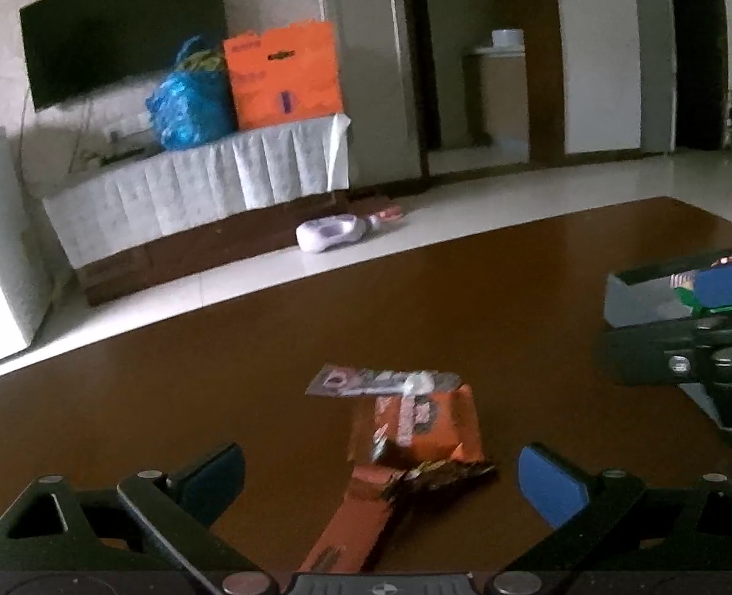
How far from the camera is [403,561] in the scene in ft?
0.618

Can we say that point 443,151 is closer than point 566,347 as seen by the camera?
No

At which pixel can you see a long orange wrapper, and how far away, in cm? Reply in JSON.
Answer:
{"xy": [352, 523], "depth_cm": 20.0}

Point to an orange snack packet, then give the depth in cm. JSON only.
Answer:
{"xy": [417, 428], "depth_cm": 23.6}

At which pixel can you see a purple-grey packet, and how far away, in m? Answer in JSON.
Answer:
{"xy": [379, 382], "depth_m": 0.306}

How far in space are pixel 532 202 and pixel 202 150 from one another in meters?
1.510

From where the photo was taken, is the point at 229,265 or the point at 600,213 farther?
the point at 229,265

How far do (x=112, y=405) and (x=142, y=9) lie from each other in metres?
1.985

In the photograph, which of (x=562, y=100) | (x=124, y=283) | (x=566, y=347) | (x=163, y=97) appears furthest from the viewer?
(x=562, y=100)

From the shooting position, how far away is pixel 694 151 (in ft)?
10.715

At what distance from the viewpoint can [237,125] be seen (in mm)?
1700

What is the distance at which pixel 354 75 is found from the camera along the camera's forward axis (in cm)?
205.7

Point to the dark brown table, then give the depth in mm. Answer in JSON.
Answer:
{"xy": [249, 347], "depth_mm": 370}

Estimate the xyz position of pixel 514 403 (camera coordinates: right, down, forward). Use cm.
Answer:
(9.3, 6.5, 27.3)

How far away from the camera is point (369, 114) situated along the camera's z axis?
2167 mm

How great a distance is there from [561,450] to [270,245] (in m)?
1.739

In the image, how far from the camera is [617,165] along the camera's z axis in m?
2.770

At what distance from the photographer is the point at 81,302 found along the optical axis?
1.781m

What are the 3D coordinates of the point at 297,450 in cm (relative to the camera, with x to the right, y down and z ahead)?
(-4.1, 9.1, 26.2)

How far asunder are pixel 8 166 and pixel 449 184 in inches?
89.30

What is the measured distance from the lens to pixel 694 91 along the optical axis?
332.7 cm
